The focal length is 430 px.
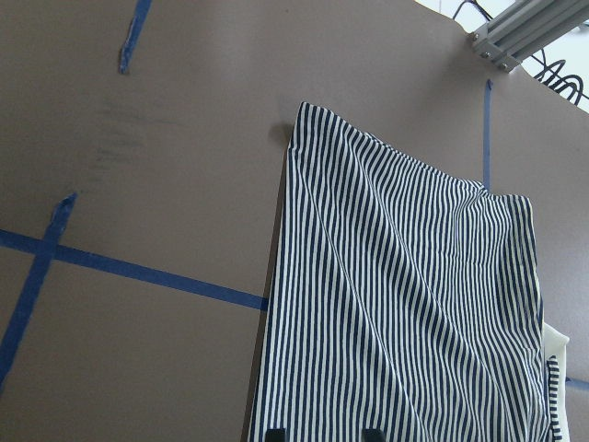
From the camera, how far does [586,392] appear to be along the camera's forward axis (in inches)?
19.13

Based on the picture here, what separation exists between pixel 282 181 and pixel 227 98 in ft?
0.28

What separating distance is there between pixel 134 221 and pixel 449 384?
30.5cm

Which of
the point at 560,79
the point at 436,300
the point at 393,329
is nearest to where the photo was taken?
the point at 393,329

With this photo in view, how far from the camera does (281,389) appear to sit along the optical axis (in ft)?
1.05

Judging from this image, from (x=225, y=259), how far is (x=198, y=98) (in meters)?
0.13

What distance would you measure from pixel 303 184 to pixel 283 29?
159mm

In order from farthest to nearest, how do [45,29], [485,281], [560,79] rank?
[560,79] > [485,281] > [45,29]

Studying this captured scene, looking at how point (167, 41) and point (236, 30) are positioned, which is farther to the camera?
point (236, 30)

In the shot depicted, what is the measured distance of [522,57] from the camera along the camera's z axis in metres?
0.54

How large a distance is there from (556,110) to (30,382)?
2.249ft

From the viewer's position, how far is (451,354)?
39.8 centimetres

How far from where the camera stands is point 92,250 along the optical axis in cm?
28.7

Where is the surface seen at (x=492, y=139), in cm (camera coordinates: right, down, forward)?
(24.1, -10.2, 52.1)

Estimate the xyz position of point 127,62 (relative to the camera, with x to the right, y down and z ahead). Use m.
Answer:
(-0.130, -0.125, 0.332)

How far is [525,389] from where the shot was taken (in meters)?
0.42

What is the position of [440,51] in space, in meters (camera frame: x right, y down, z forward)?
(0.176, -0.209, 0.517)

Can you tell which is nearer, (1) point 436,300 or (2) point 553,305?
(1) point 436,300

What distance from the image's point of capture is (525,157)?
54.4 centimetres

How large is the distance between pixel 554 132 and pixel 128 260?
57.9 centimetres

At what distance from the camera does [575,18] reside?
0.47 m

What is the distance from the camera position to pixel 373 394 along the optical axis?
0.35 meters

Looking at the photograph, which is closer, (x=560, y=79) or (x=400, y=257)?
(x=400, y=257)
